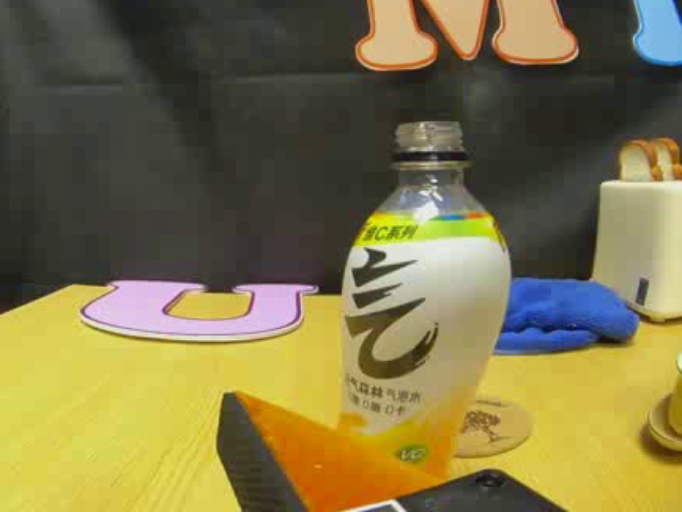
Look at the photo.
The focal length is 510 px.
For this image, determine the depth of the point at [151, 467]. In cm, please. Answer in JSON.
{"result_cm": 29.1}
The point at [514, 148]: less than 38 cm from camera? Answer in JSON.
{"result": false}
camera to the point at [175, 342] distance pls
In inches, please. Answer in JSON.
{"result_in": 20.3}
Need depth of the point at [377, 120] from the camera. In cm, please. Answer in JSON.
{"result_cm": 69.6}
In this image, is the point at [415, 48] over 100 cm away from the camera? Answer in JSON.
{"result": false}
